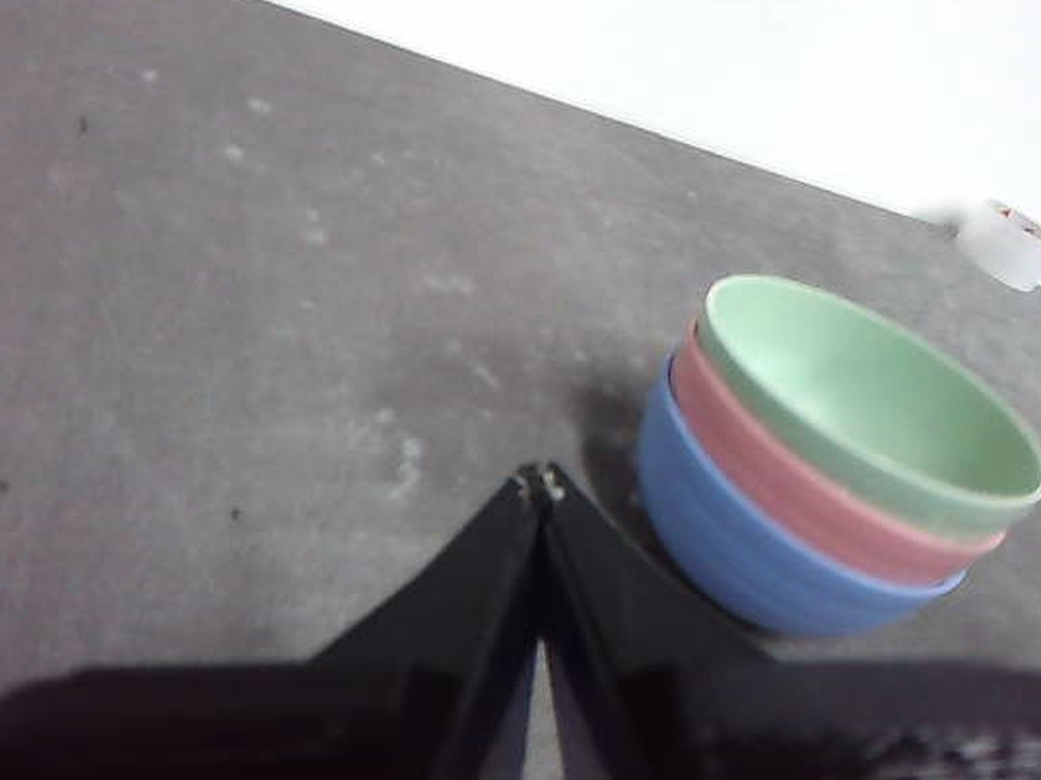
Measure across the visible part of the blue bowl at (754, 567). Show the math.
Physical span ≈ 11.9 cm
Opposite edges: (640, 442), (888, 622)
Span in pixels = sqrt((888 - 640)^2 + (622 - 442)^2) = 306 px
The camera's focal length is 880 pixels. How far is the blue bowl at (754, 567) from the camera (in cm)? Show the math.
Distance = focal length * physical span / span in pixels = 880 * 11.9 / 306 = 34.2 cm
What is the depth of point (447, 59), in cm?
81.5
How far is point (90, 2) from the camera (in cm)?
59.6
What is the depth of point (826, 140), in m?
0.992
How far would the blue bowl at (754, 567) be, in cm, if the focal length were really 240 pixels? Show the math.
Distance = focal length * physical span / span in pixels = 240 * 11.9 / 306 = 9.3 cm
